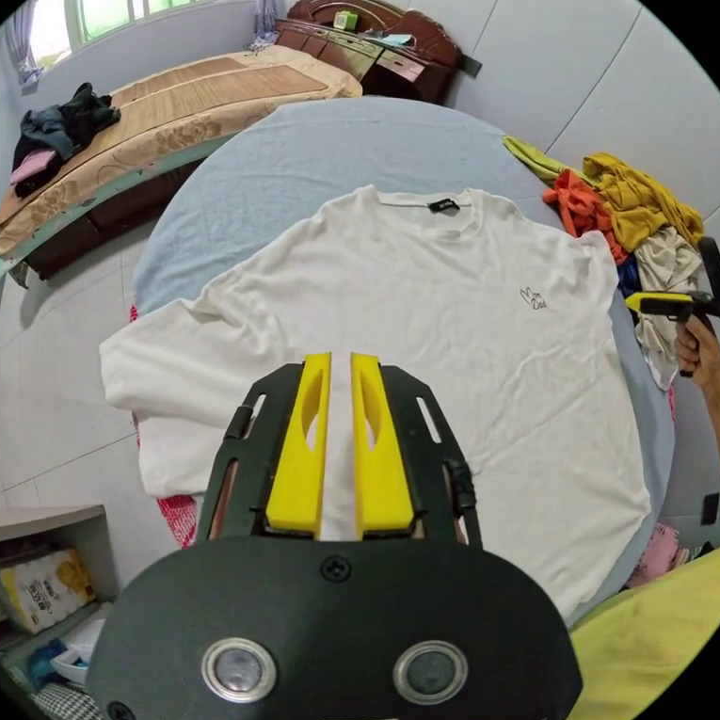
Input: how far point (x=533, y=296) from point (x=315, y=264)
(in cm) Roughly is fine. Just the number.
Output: 41
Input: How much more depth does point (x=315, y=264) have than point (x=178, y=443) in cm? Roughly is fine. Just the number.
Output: 11
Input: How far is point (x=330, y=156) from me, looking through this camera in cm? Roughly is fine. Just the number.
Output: 46
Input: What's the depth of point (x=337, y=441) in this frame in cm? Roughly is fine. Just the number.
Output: 29
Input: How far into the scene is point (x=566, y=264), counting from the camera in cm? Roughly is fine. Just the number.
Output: 50
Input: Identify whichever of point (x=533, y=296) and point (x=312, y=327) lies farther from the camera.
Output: point (x=533, y=296)
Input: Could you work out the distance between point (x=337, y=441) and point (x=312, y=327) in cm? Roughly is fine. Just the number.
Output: 15
